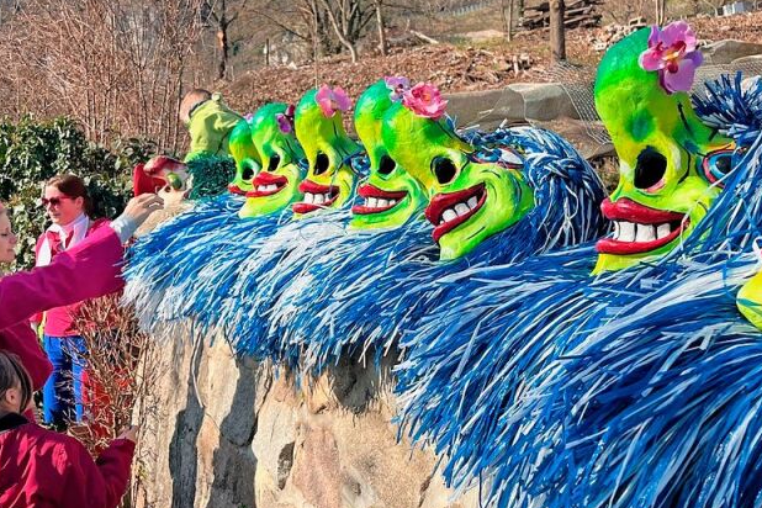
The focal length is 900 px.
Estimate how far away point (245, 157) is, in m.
3.69
